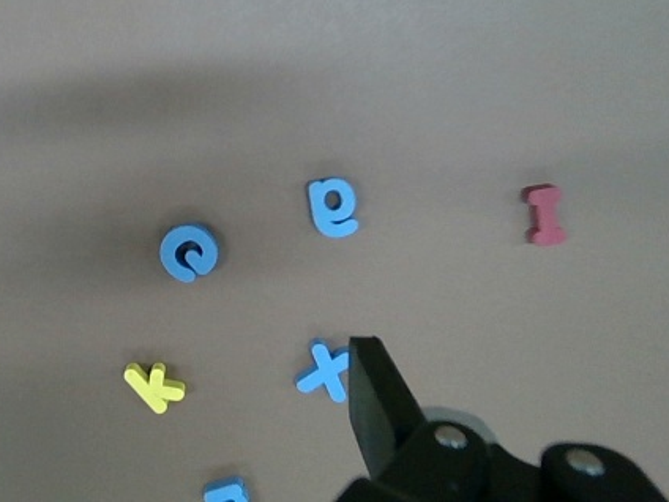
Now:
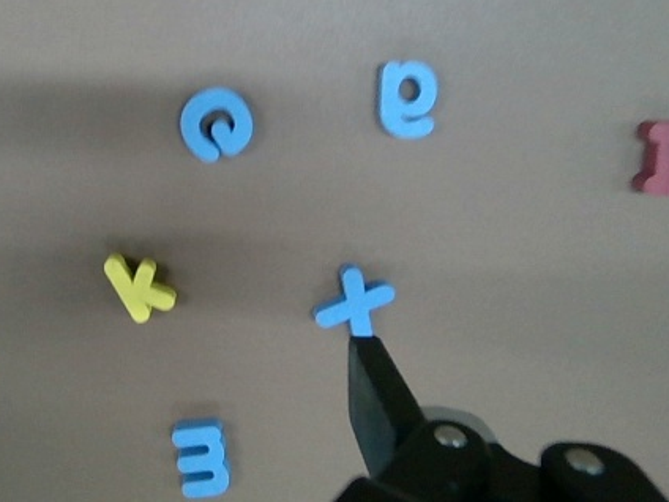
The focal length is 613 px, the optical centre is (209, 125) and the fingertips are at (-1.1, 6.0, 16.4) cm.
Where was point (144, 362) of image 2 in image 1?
[170, 443]
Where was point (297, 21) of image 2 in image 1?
[236, 161]
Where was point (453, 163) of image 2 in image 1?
[380, 247]
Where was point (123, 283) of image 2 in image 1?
[141, 385]
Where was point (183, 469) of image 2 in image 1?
out of view
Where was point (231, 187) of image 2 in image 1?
[210, 296]
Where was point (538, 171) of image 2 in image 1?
[449, 241]
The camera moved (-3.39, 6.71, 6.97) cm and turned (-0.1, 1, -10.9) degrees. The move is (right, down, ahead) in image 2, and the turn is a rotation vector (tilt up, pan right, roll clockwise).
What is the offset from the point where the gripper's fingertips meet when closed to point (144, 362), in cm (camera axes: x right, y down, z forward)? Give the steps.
Match in image 1: (170, 443)
Lens distortion: small
Corrected for the turn = (170, 443) rotated by (0.1, -1, 10.9) degrees = (100, 428)
Shift in y = 428 - 362 = 66 px
Pixels from centre = 428 - 125 = 303 px
Depth = (focal length · move down - pixels from centre · move ahead) / shift = (613 · 6.71 - 303 · 6.97) / 66 = (4113.23 - 2111.91) / 66 = 2001.32 / 66 = 30.3 cm
Right of the camera = (x - centre x) · depth / focal length = (144 - 209) · 30.3 / 613 = -3.2 cm
Down from the camera = (y - centre y) · depth / focal length = (362 - 125) · 30.3 / 613 = 11.7 cm
From the fingertips = (right, down, depth) - fingertips = (-3.2, 11.7, 30.3) - (-1.1, 6.0, 16.4) = (-2.1, 5.7, 13.9) cm
Between the fingers? no
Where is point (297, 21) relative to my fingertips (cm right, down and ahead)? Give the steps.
Match in image 1: (236, 161)
Lens distortion: small
Corrected for the turn = (236, 161) rotated by (0.1, -1, 10.9) degrees = (218, 163)
Shift in y = 163 - 21 = 142 px
Pixels from centre = 163 - 125 = 38 px
Depth = (focal length · move down - pixels from centre · move ahead) / shift = (613 · 6.71 - 38 · 6.97) / 142 = (4113.23 - 264.86) / 142 = 3848.37 / 142 = 27.1 cm
Right of the camera = (x - centre x) · depth / focal length = (297 - 209) · 27.1 / 613 = 3.9 cm
Down from the camera = (y - centre y) · depth / focal length = (21 - 125) · 27.1 / 613 = -4.6 cm
From the fingertips = (right, down, depth) - fingertips = (3.9, -4.6, 27.1) - (-1.1, 6.0, 16.4) = (5.0, -10.6, 10.7) cm
Between the fingers? no
